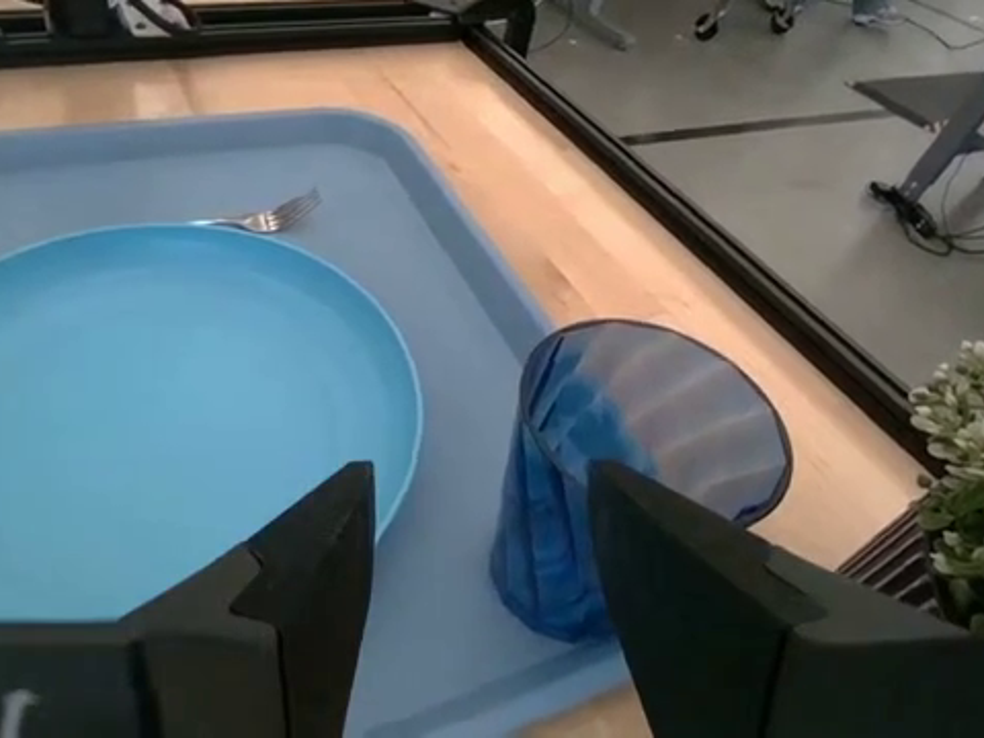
For alignment with the sharply lit tray at pixel <64, 175>, what lateral step should the arm take? left: 9.8 inches
Measure how far the sharply lit tray at pixel <64, 175> sits above or below the gripper's centerline in the wrist view. up: 0.9 inches
